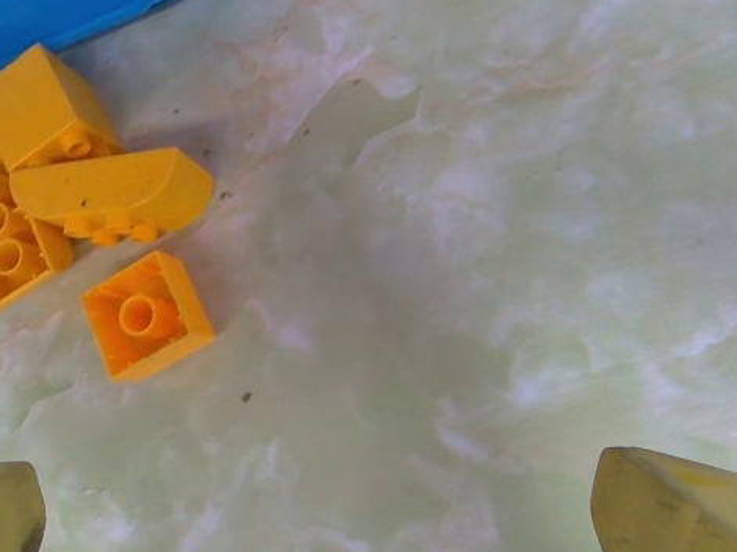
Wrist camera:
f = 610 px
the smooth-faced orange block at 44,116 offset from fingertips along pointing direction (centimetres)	14
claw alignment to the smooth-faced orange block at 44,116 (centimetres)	left 9 / up 2
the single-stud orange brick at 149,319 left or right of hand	left
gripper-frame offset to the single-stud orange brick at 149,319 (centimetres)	left 5 / down 4 / forward 11
